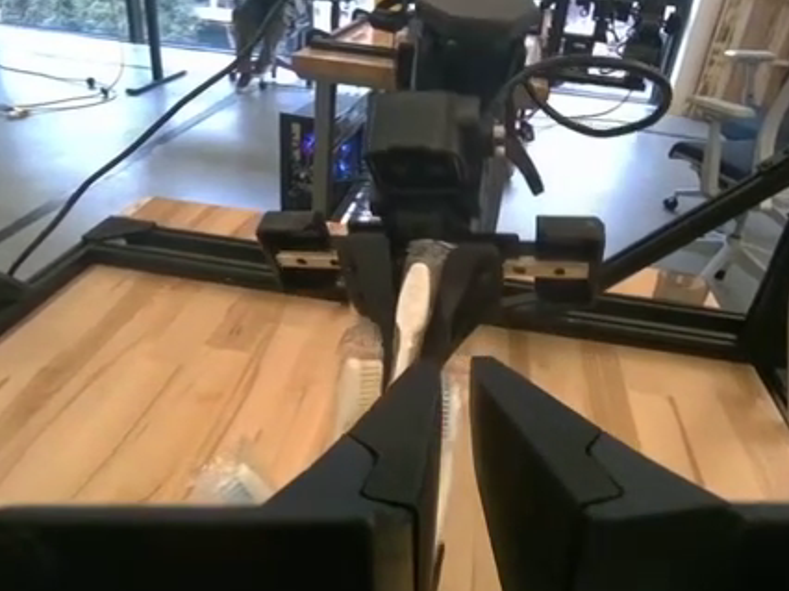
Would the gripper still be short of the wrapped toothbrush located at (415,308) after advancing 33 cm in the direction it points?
nope

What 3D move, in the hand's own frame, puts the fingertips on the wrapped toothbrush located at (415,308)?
Shift 0.5 cm to the left, 5.7 cm down and 16.8 cm forward.

